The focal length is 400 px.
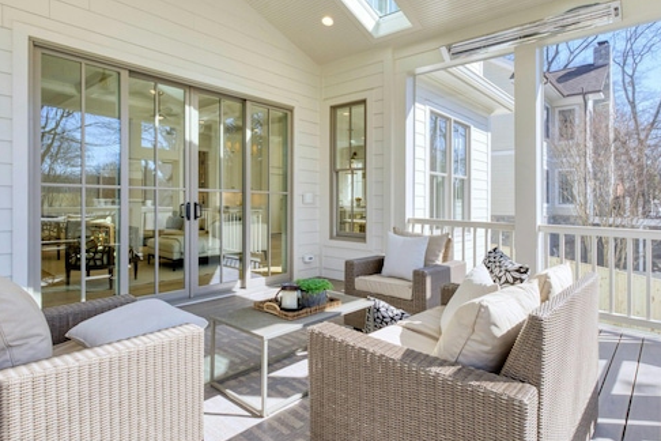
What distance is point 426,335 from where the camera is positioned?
226cm

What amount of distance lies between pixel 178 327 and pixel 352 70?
4692 millimetres

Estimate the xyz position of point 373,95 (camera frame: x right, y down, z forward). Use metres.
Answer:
(0.57, -1.68, 5.30)

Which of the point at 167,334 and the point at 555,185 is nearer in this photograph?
the point at 167,334

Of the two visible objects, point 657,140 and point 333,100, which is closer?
point 657,140

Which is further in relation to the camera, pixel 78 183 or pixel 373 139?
pixel 373 139

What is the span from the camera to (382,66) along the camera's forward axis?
5196mm

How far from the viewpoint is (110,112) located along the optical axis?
12.5 feet

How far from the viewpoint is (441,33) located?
15.4ft

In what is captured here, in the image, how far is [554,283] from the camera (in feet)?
6.25

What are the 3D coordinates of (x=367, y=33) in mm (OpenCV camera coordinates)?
(467, -2376, 4951)

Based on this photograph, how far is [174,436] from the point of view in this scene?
1602mm

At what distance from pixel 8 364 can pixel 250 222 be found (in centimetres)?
383

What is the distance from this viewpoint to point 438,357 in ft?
5.22

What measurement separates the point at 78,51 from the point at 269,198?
2720 millimetres

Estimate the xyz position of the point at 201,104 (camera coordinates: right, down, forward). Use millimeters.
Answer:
(-1533, -1386, 4594)

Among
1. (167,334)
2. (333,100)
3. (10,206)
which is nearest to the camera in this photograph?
(167,334)

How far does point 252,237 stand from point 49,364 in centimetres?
387

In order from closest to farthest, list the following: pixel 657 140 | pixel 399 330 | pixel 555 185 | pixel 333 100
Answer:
pixel 399 330
pixel 657 140
pixel 555 185
pixel 333 100

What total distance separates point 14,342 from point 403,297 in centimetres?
289

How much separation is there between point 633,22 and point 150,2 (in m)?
4.62

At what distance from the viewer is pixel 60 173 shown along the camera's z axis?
3.48 m

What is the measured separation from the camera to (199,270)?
4632 mm
